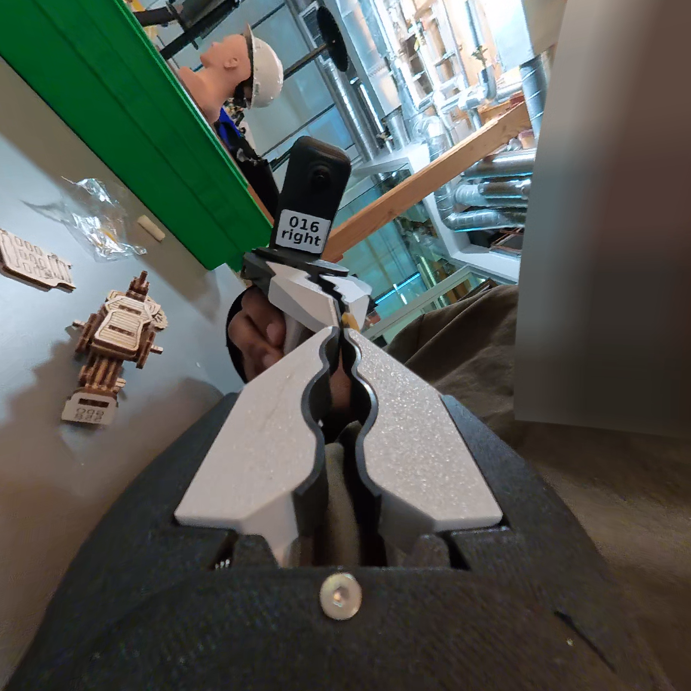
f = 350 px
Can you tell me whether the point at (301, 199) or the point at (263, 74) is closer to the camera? the point at (301, 199)
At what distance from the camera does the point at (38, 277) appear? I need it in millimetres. 173 millimeters
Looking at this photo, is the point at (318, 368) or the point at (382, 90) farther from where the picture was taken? the point at (382, 90)
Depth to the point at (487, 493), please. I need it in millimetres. 68 millimeters
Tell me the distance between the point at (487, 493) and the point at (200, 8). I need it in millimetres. 1358 millimeters
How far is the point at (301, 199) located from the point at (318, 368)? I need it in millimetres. 203 millimeters
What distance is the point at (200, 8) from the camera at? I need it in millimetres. 970 millimeters
